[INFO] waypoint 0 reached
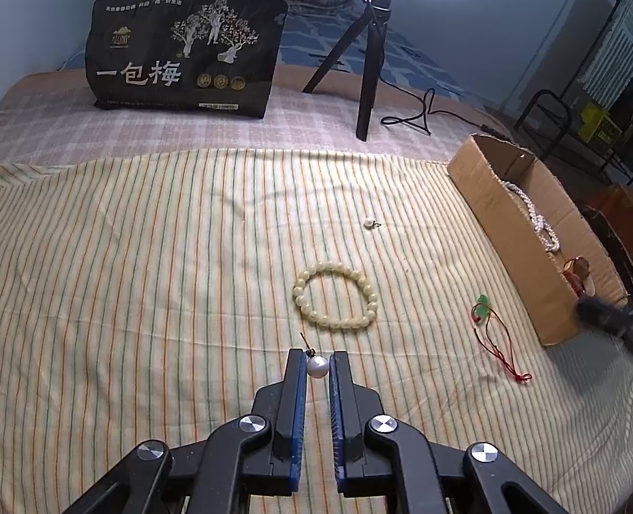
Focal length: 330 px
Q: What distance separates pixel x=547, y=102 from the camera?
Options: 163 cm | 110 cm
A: 163 cm
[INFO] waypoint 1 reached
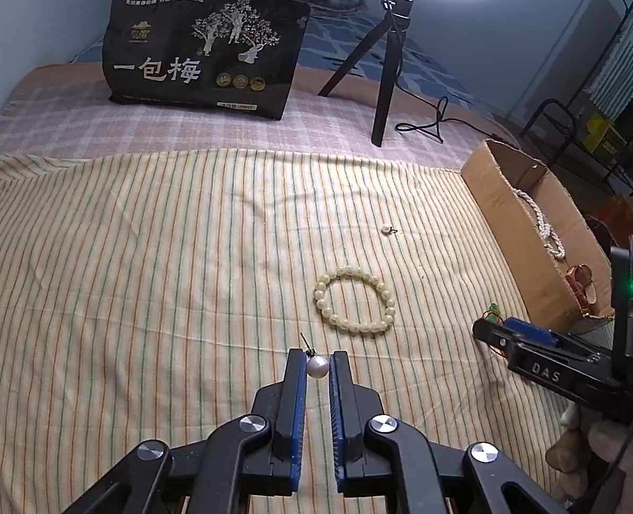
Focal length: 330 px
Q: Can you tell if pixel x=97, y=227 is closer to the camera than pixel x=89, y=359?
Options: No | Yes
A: No
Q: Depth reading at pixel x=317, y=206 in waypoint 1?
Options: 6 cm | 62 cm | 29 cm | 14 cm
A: 29 cm
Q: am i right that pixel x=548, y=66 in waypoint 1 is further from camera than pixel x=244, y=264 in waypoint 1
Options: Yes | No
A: Yes
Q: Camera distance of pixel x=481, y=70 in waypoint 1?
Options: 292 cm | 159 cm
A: 159 cm
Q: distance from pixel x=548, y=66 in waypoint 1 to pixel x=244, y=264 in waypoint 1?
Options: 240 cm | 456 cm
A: 240 cm
